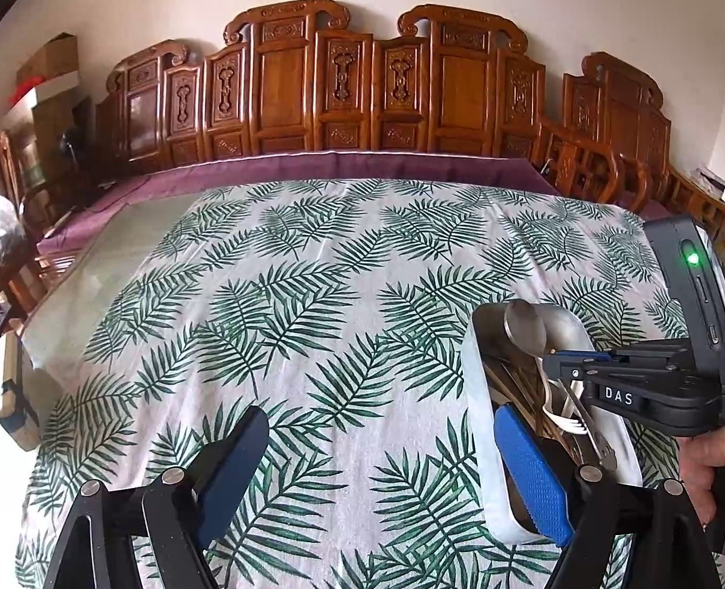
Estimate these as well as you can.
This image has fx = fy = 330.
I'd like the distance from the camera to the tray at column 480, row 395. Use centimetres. Looks like 23.1 centimetres.
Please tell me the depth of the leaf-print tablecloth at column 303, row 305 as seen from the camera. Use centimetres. About 36.5 centimetres from the camera.
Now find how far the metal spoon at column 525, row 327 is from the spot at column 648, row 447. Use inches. Somewhere around 7.9 inches.
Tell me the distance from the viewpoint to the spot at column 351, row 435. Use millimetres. Depth: 251 millimetres.
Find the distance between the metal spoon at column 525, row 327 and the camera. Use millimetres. About 261 millimetres from the camera.
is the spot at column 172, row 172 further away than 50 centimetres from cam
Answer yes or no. yes
